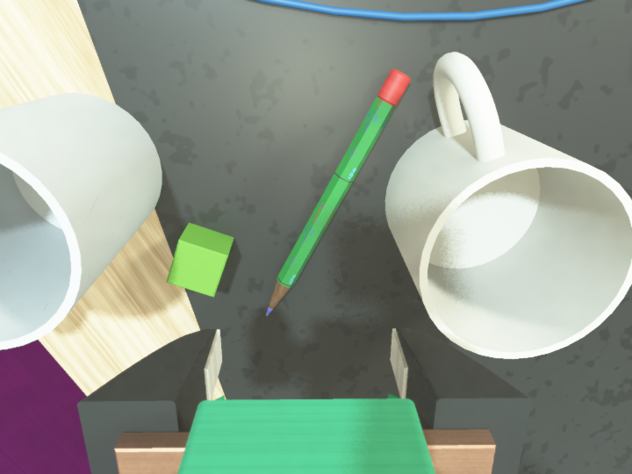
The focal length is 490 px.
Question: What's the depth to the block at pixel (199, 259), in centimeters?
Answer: I'd estimate 23.6 cm.

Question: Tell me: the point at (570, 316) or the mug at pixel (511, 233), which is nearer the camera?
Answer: The point at (570, 316), it seems.

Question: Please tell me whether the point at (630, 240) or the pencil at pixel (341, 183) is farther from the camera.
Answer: The pencil at pixel (341, 183) is further away.

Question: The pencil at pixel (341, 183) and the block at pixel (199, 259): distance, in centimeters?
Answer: Looks like 7.7 cm.

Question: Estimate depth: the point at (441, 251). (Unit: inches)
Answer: I'd say 10.2 in.

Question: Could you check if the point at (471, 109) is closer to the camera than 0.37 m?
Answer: Yes.

